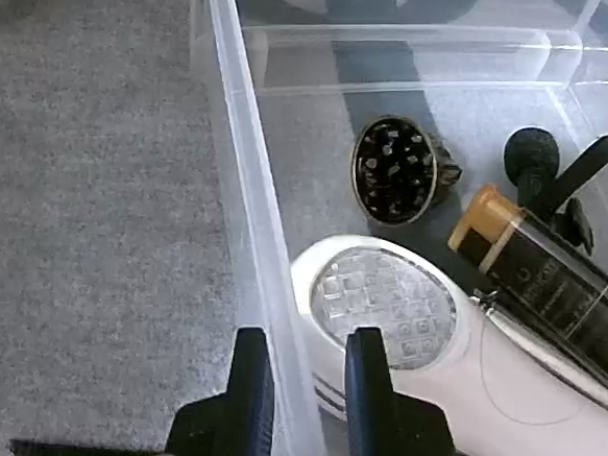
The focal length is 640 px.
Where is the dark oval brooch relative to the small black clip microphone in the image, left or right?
left
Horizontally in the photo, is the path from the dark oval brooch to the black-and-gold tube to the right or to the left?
right
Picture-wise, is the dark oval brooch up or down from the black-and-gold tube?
up
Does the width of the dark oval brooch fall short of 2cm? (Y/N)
N
